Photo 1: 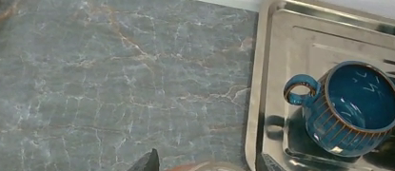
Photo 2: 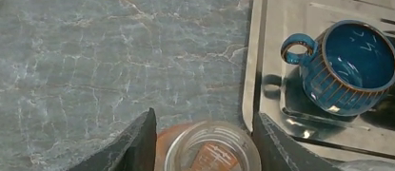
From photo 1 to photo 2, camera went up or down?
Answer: down
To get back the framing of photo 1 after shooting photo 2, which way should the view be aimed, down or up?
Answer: up
